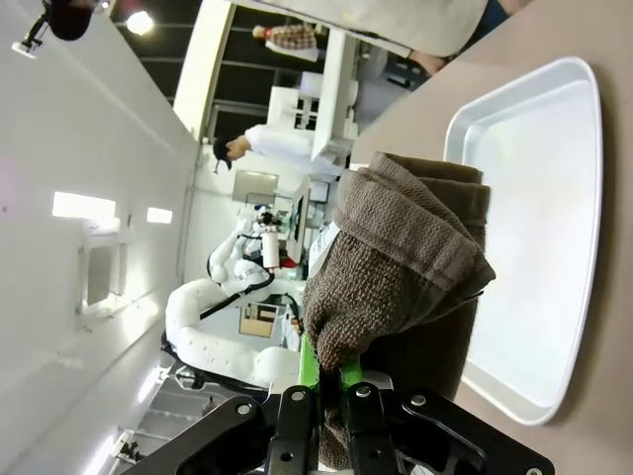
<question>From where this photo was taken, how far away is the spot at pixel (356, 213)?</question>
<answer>Roughly 5 in from the viewpoint.</answer>
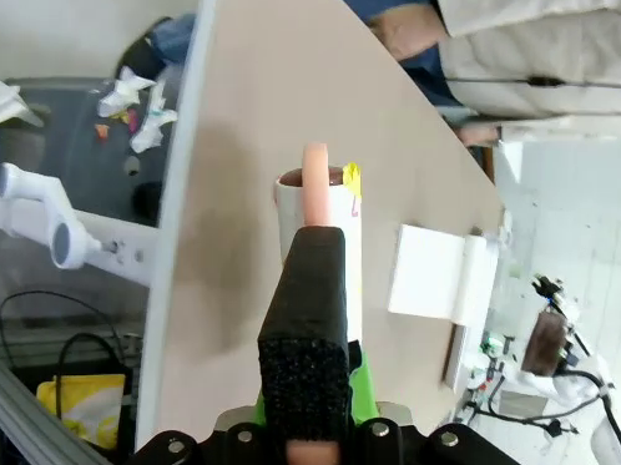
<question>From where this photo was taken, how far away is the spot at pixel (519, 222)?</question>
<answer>Roughly 146 in from the viewpoint.</answer>
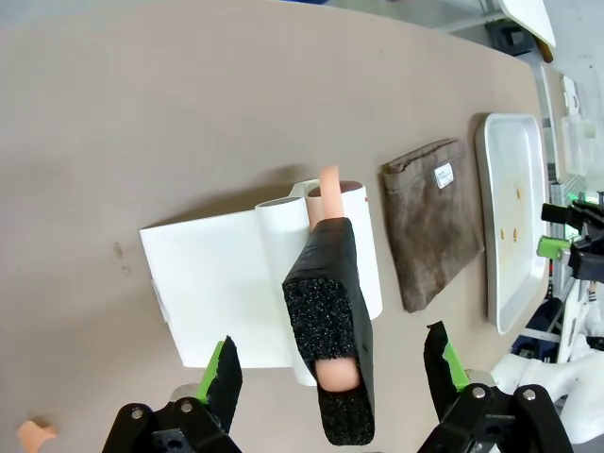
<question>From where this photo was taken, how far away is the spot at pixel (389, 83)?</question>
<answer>Roughly 13 in from the viewpoint.</answer>
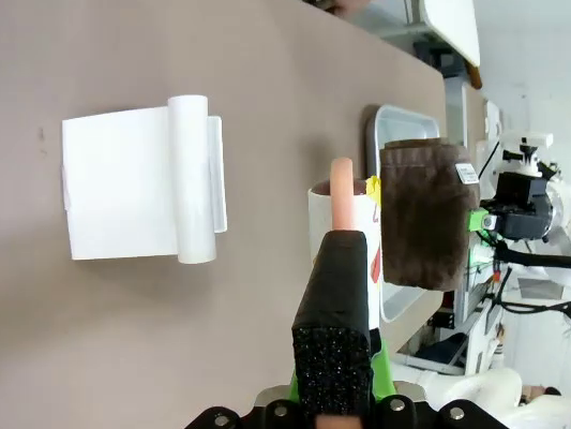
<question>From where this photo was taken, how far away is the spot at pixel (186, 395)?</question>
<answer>Roughly 14 in from the viewpoint.</answer>
